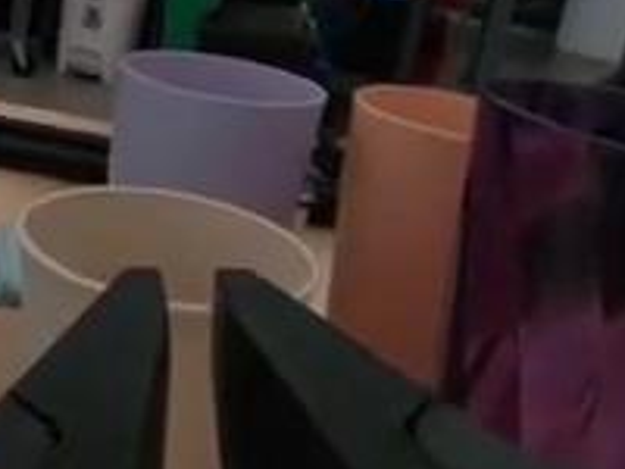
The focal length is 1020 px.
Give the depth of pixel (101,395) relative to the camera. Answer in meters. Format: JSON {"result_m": 0.074}
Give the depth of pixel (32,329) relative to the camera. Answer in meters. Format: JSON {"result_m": 0.263}
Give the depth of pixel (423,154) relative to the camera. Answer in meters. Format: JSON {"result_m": 0.370}
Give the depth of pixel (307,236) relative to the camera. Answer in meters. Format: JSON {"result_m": 0.772}
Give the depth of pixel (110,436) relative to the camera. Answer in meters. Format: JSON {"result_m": 0.069}
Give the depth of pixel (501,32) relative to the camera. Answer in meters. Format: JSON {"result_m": 2.630}
